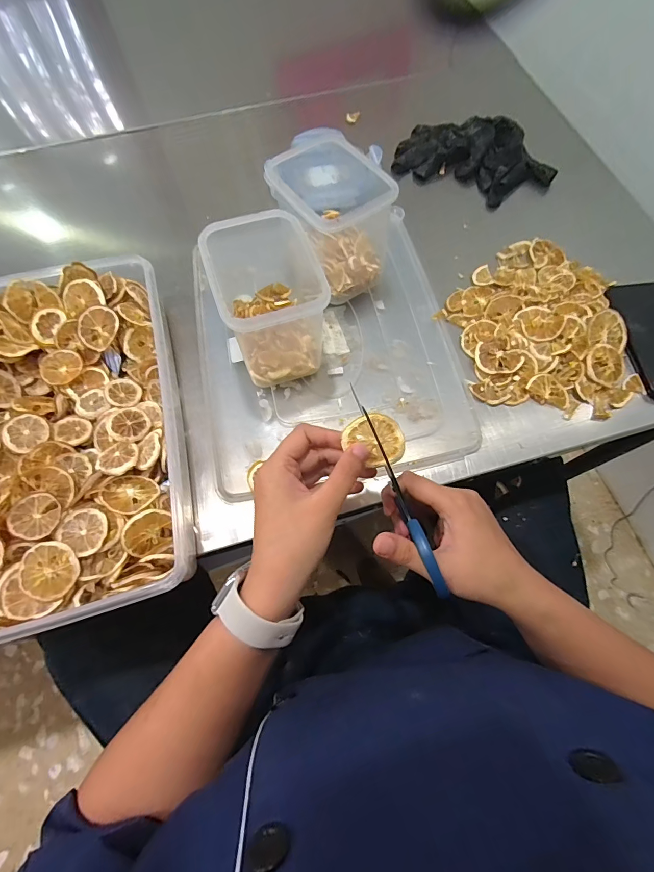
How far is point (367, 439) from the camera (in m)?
0.292
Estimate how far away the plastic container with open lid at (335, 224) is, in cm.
43.3
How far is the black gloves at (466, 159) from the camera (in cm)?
56.4
